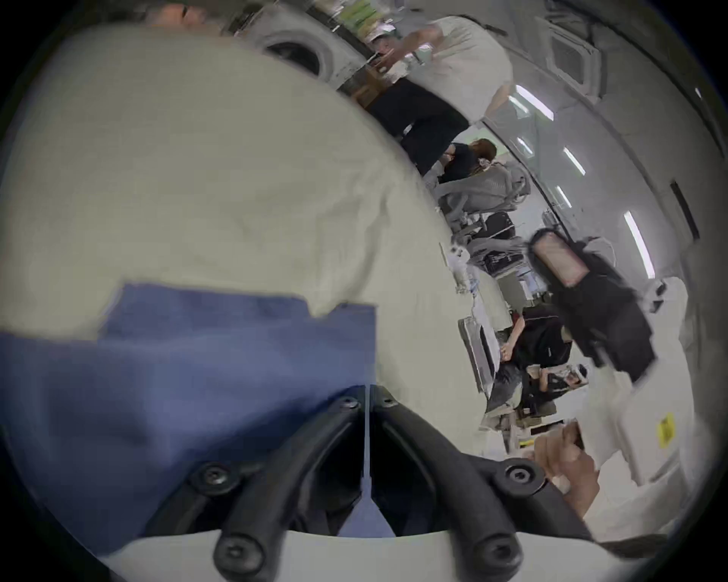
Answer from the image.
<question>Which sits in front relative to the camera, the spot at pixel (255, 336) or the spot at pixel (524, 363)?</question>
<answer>the spot at pixel (255, 336)</answer>
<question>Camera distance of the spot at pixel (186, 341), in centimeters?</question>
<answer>8 cm</answer>
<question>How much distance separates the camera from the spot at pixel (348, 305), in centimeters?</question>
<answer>19 cm</answer>
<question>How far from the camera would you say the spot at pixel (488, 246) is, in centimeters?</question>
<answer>186 cm</answer>
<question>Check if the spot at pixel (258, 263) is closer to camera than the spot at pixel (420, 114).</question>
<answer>yes</answer>
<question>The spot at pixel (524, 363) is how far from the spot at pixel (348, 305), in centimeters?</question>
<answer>134 cm</answer>
